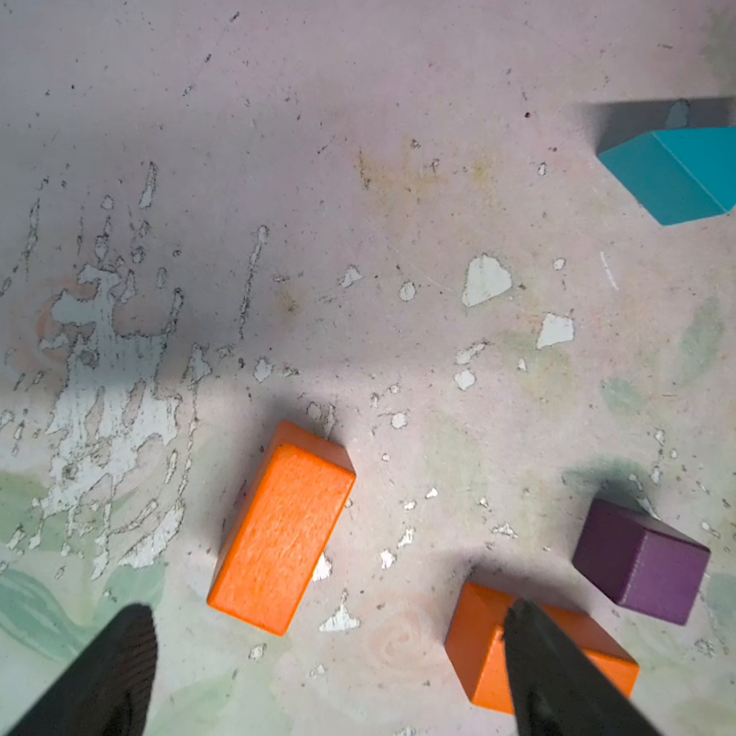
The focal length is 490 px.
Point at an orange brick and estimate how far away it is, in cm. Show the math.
Location: (284, 529)
Edge pixels: (240, 510), (324, 549)
Size in the image = √((324 - 240)² + (549 - 510)²) = 93 px
Physical size ≈ 3.1 cm
Depth = focal length · physical size / size in the image = 490 · 3.1 / 93 = 16.3 cm
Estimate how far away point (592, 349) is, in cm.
19.7
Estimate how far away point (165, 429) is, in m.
0.185
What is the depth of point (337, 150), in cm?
18.3
